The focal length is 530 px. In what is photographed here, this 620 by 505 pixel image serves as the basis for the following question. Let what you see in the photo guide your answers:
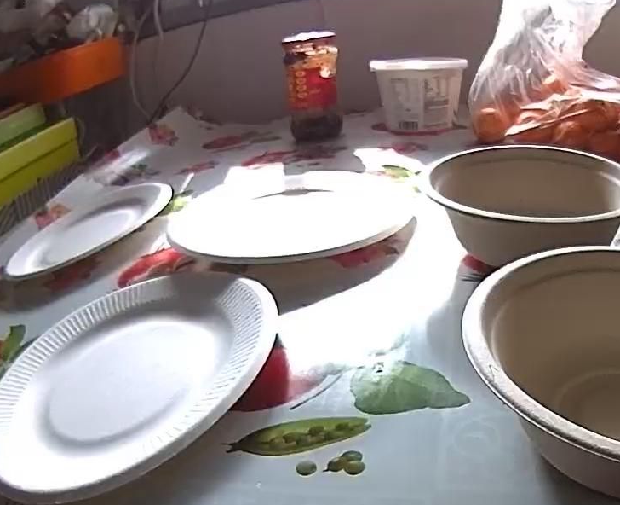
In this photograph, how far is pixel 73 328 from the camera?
0.309 metres

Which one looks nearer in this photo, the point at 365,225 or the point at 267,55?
the point at 365,225

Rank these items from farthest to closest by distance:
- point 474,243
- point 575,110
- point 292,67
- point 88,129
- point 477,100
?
point 88,129
point 292,67
point 477,100
point 575,110
point 474,243

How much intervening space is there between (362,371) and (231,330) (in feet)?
0.249

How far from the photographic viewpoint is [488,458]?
167 millimetres

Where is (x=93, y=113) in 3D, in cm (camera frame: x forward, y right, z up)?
(85.9, -39.0, 26.3)

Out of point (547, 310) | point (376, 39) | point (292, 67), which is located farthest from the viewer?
point (376, 39)

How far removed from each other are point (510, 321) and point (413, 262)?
13.2 centimetres

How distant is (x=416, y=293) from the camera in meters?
0.281

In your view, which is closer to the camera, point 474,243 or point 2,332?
point 474,243

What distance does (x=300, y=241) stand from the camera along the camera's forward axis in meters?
0.368

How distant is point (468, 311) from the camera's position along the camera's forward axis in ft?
0.570

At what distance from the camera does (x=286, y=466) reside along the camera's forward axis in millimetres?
185

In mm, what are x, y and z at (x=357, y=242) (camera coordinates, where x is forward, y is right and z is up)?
(318, 28, 6)

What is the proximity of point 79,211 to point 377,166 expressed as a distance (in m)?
0.336

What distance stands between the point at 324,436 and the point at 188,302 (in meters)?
0.144

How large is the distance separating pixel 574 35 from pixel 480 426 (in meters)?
0.429

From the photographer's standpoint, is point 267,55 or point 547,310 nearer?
point 547,310

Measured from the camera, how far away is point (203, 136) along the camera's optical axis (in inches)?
31.98

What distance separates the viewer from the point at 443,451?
17.6 cm

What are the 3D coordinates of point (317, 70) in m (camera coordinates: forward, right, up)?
(0.617, -0.002, 0.223)

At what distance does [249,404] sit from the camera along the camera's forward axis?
22.2 cm

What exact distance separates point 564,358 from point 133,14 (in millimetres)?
943
